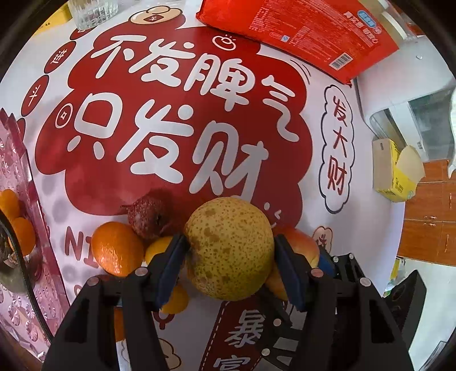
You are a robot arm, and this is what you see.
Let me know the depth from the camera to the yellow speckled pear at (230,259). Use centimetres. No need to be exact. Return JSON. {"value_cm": 9}
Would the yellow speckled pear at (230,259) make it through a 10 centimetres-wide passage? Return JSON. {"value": true}
